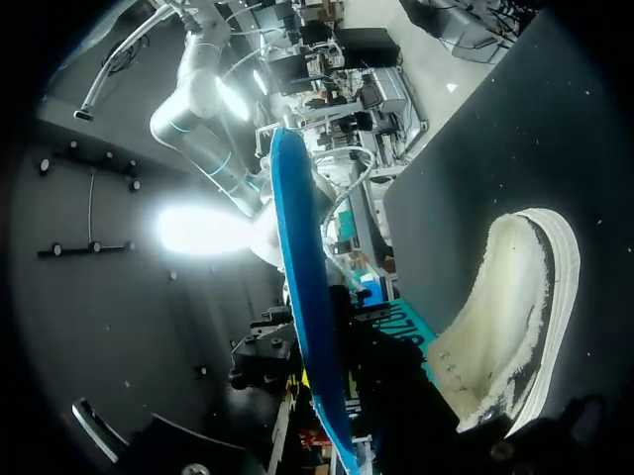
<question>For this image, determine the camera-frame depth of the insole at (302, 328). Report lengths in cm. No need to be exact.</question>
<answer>about 7 centimetres</answer>
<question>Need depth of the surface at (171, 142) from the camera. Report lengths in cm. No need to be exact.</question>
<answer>about 36 centimetres</answer>
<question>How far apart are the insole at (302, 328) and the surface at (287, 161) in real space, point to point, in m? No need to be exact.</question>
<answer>about 0.06 metres</answer>
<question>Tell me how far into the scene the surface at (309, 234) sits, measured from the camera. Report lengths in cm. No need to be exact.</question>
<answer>about 7 centimetres</answer>
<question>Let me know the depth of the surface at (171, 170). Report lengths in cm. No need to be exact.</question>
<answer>about 188 centimetres</answer>
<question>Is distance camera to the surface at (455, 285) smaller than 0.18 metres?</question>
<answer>nope</answer>
